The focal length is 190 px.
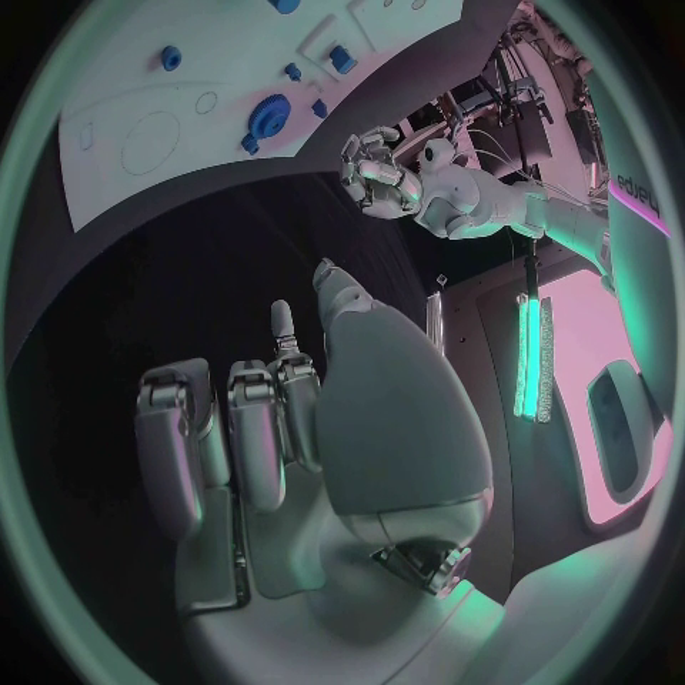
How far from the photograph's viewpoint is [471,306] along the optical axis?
200.5 cm

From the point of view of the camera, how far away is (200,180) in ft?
0.716

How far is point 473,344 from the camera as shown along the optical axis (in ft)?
5.564

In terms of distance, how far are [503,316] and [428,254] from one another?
4.125ft

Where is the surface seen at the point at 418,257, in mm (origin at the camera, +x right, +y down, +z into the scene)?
(1172, -982, 2548)

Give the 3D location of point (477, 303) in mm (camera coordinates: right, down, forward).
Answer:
(1695, -378, 1965)

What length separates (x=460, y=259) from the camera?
2.288m

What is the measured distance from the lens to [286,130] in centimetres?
24.7

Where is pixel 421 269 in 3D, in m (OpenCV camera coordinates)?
(1.233, -0.862, 2.603)

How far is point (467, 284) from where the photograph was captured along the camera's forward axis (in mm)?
2273

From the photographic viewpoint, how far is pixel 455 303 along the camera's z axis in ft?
7.304

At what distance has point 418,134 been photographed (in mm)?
1105

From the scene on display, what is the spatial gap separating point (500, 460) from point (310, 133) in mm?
1781

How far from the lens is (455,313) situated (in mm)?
2127
